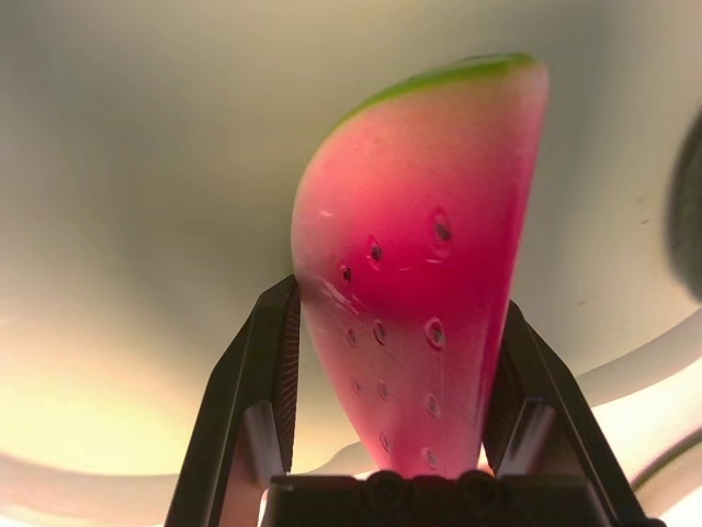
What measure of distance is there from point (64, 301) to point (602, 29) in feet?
0.58

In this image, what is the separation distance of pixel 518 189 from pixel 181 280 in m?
0.10

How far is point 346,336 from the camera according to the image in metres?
0.12

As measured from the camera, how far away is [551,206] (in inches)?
5.73

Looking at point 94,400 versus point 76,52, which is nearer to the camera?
point 76,52

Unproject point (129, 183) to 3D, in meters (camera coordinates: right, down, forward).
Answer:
(-0.059, -0.022, 0.117)

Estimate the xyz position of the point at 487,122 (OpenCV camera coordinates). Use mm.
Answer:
(22, -22, 68)

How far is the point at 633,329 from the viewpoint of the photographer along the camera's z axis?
7.33 inches

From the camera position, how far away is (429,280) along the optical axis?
88 millimetres

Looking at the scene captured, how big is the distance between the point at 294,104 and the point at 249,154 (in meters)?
0.02

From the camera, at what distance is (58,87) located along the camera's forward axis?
103 mm

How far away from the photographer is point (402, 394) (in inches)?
4.31

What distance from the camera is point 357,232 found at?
0.10 m

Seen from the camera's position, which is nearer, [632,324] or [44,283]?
[44,283]

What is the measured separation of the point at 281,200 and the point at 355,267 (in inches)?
1.42

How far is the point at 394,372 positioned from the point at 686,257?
140mm

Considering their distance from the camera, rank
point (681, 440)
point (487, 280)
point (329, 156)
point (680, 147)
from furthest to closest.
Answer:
point (681, 440) → point (680, 147) → point (329, 156) → point (487, 280)

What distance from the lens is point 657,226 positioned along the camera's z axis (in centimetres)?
15.8

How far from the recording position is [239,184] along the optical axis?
0.12 m

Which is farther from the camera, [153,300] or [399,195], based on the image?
[153,300]

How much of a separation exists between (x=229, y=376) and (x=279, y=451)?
0.02 metres

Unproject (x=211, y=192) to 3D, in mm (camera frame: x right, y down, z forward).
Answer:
(-38, -20, 122)

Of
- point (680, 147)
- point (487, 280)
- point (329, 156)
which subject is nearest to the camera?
point (487, 280)
